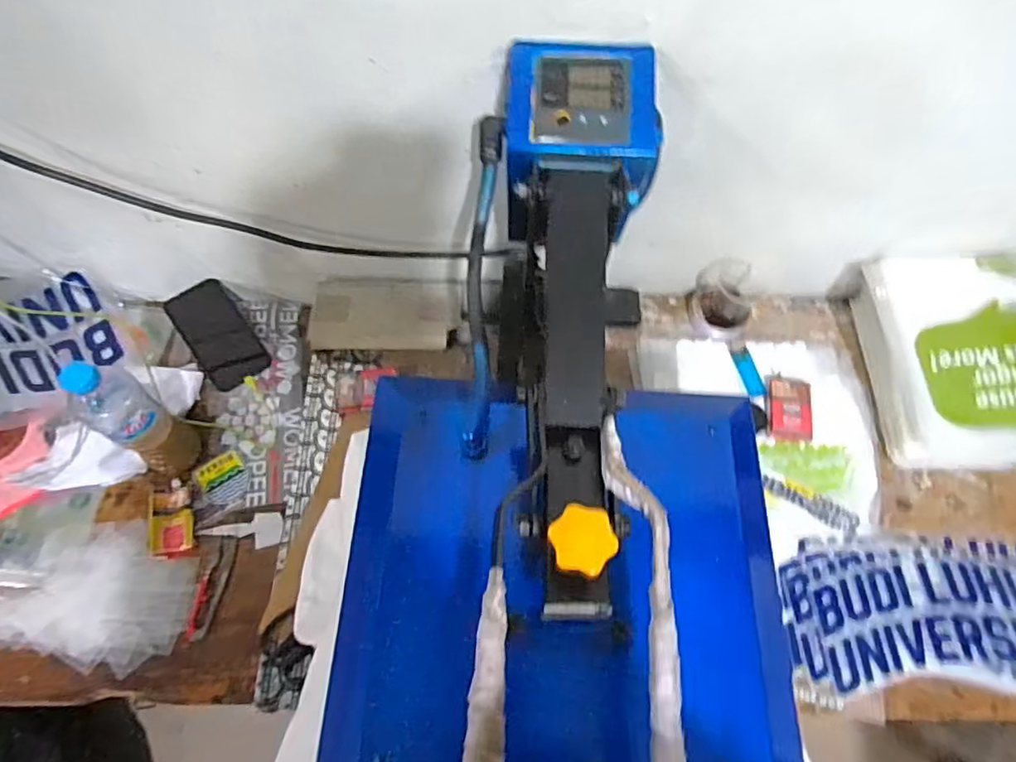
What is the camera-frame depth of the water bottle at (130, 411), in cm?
66.9
